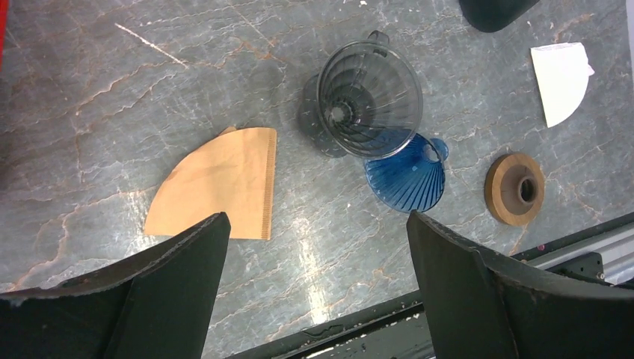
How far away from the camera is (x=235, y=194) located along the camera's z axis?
321 mm

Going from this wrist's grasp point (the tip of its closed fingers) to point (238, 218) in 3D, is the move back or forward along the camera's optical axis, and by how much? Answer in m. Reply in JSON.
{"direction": "forward", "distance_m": 0.174}

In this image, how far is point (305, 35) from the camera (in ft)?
1.140

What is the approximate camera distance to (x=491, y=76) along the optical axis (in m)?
0.438

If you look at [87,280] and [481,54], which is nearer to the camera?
[87,280]

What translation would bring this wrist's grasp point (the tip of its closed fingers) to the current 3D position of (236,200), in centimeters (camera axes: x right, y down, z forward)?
(-8.3, 0.2, 17.3)

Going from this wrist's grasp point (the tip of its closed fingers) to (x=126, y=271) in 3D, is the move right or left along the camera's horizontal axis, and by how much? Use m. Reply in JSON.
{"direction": "left", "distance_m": 0.047}

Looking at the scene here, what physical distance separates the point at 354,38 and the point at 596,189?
468 mm

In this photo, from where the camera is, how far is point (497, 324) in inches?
2.95

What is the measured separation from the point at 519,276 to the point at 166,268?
90 millimetres

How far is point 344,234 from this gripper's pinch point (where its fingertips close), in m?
0.223

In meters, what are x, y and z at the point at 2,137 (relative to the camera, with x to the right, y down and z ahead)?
(-0.261, -0.034, 0.262)

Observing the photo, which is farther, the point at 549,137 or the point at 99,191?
the point at 549,137

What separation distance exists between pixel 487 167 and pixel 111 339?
18.13 inches

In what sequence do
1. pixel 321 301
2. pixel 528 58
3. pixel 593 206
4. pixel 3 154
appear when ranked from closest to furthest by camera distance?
pixel 3 154 < pixel 321 301 < pixel 528 58 < pixel 593 206

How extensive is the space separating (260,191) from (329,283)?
0.130 metres

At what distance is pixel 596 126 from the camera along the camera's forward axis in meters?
0.514

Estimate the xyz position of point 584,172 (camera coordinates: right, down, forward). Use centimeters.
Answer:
(41.6, -1.2, 50.7)

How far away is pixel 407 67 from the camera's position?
0.976ft

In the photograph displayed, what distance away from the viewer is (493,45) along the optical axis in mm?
439

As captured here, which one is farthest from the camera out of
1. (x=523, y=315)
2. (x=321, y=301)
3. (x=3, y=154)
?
(x=321, y=301)

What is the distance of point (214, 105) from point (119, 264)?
254mm

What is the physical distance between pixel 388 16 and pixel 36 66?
1.156 feet

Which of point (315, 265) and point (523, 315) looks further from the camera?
point (315, 265)

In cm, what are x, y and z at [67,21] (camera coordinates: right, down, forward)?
(-21.9, -13.7, 27.5)

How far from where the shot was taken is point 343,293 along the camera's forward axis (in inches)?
14.46

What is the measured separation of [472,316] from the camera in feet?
0.286
